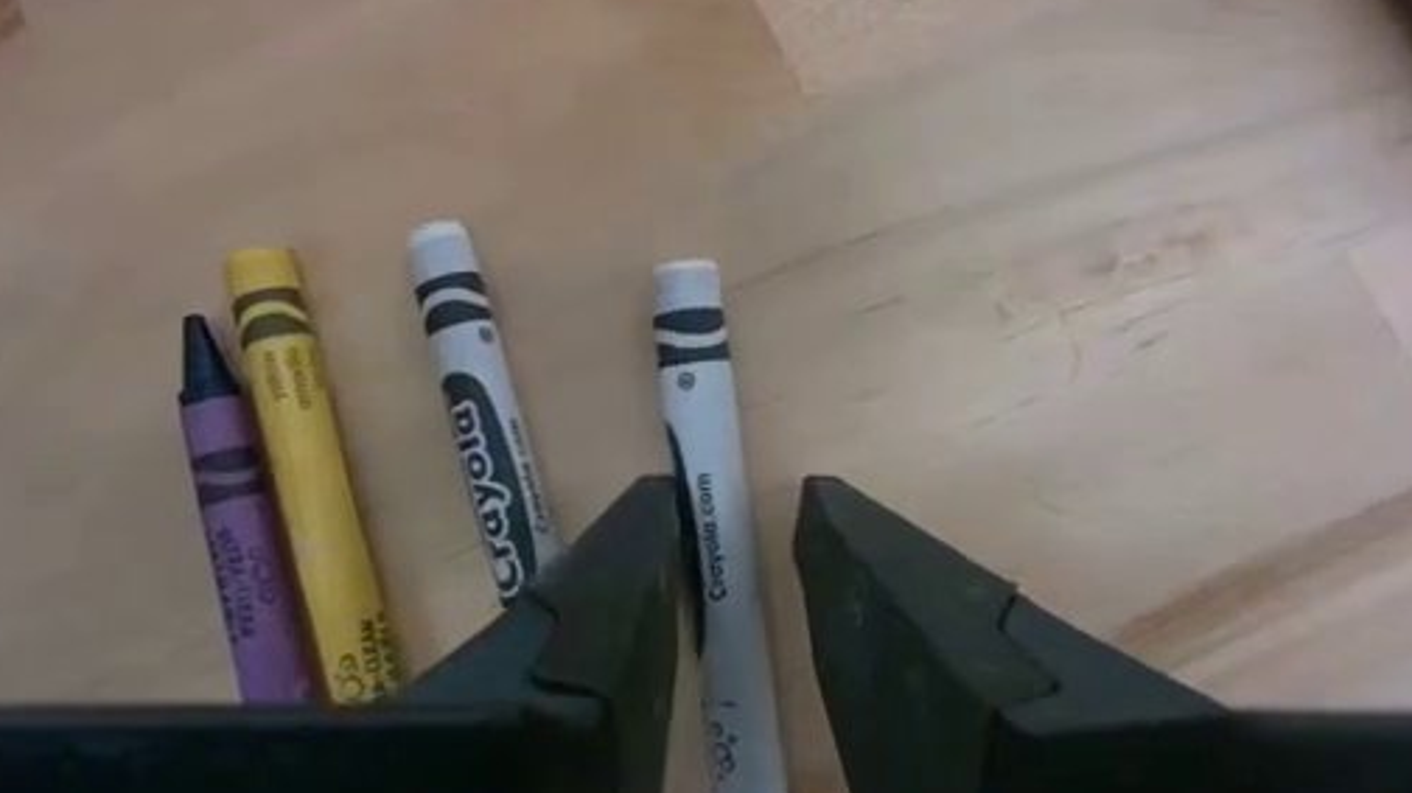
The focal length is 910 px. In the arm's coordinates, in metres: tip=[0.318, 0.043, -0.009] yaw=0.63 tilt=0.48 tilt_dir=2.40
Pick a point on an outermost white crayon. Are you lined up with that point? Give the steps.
Outermost white crayon: at (696, 393)
Spot straight below the gripper: (744, 516)
Error right in the image ≈ -0.007 m
Error up in the image ≈ 0.015 m
Image right, in the arm's axes = (cos(yaw), sin(yaw)) = (cos(0.63), sin(0.63)) = (0.808, 0.589)
Image up, in the arm's axes = (-sin(yaw), cos(yaw)) = (-0.589, 0.808)
Move = error right × image right + error up × image up = -0.007 × (0.808, 0.589) + 0.015 × (-0.589, 0.808) = (-0.014, 0.008) m
Target = tip + move = (0.318, 0.043) + (-0.014, 0.008) = (0.304, 0.051) m
Distance to move = √((-0.014)² + 0.008²) = 0.016 m
Lined up (within 0.02 m)? 0.016 < 0.02, so yes
